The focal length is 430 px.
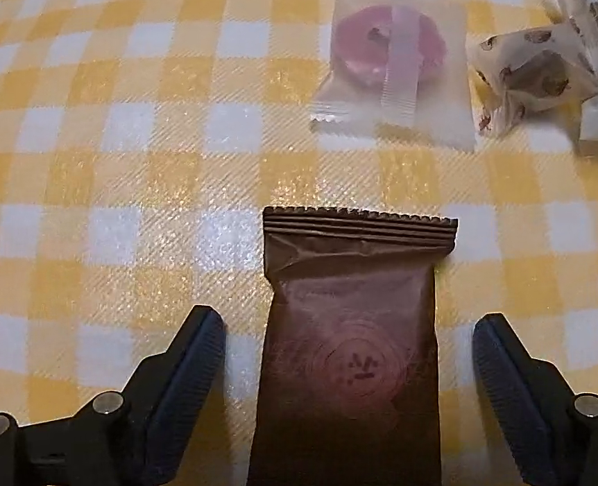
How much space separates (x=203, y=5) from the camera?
0.586 feet

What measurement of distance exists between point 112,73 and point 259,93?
0.223 ft

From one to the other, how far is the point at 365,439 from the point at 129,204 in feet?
0.365

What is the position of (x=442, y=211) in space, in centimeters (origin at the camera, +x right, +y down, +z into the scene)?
(4.7, -1.0, 14.3)

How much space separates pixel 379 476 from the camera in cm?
11.2

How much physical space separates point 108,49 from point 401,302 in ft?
0.532

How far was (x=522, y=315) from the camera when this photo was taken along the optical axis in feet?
0.432

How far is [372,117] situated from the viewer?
15.7 centimetres

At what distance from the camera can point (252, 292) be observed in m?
0.142

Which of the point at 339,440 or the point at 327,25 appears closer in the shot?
the point at 339,440

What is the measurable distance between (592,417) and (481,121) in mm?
111

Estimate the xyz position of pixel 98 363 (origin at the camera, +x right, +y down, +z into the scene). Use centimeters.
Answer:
(-6.9, 4.2, 14.0)

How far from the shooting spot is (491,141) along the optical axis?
145 mm

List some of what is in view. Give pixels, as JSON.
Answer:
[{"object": "brown packet", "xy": [349, 367]}]

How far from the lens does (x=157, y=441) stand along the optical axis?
0.083 metres

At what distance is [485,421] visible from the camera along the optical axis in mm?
123
